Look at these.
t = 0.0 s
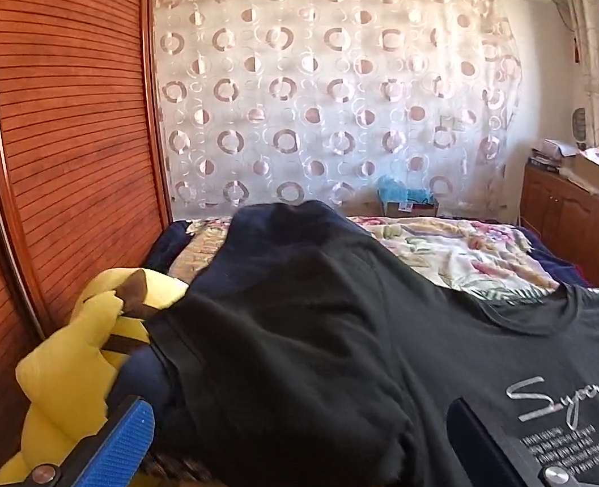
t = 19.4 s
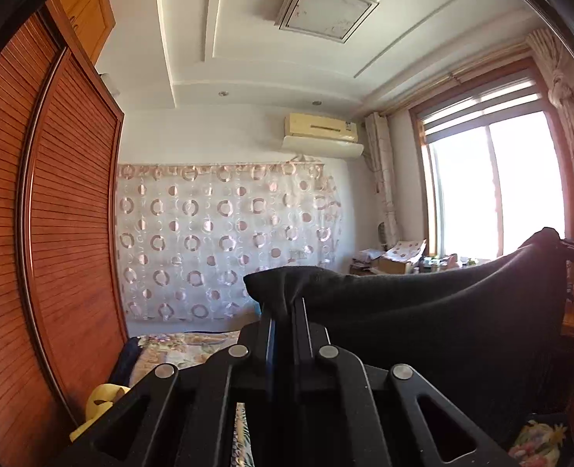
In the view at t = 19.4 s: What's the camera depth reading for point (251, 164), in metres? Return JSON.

{"result_m": 2.2}

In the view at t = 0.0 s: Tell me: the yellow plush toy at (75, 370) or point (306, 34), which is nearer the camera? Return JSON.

{"result": "yellow plush toy at (75, 370)"}

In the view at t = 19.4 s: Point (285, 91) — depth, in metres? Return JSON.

{"result_m": 2.0}

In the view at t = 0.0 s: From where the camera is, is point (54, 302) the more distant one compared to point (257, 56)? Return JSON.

{"result": false}

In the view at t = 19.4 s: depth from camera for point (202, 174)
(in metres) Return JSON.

{"result_m": 2.0}

